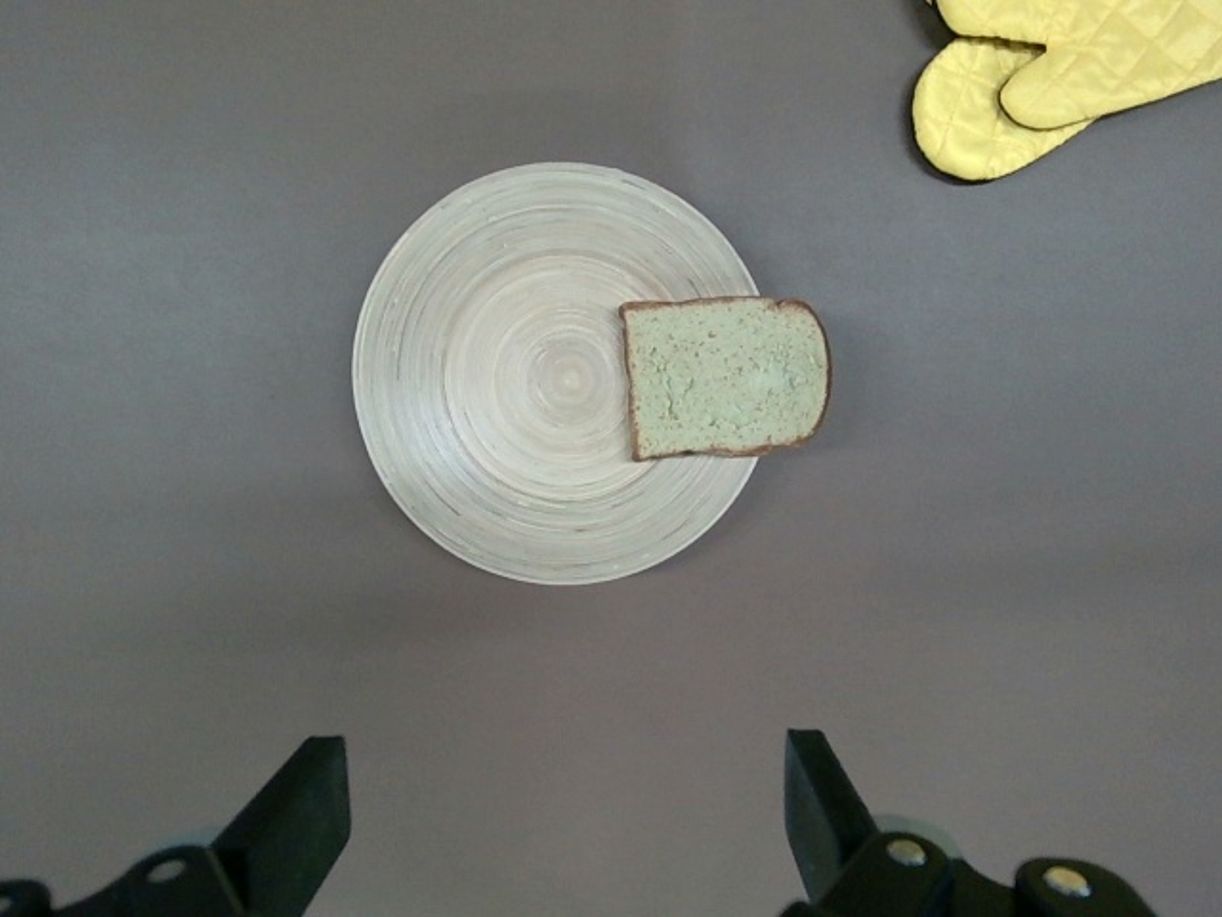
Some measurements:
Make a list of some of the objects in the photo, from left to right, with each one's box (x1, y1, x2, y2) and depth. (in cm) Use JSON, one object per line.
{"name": "round white plate", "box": [353, 164, 756, 585], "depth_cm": 55.7}
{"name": "bread slice", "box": [621, 296, 831, 460], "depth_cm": 51.5}
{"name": "yellow oven mitt", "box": [913, 38, 1088, 181], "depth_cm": 52.1}

